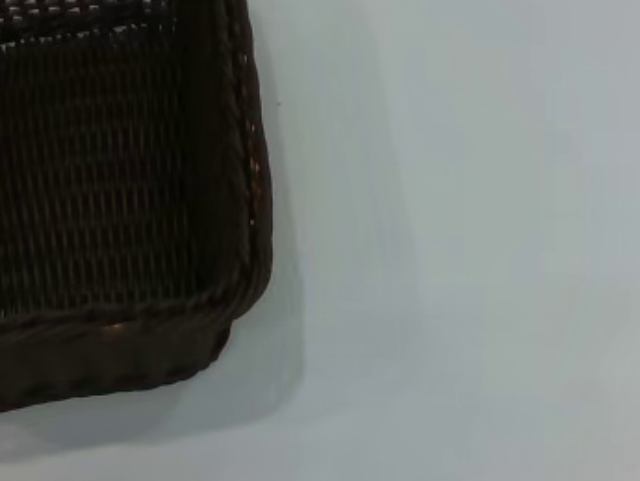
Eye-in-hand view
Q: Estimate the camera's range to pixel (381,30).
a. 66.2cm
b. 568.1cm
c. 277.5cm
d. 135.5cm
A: a. 66.2cm
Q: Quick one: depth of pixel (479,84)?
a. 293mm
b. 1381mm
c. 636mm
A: c. 636mm
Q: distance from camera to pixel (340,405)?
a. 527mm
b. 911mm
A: a. 527mm
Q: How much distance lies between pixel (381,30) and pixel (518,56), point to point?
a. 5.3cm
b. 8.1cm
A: b. 8.1cm
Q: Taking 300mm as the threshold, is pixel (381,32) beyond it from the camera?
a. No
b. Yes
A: b. Yes
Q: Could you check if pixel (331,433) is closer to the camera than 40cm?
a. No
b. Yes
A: a. No
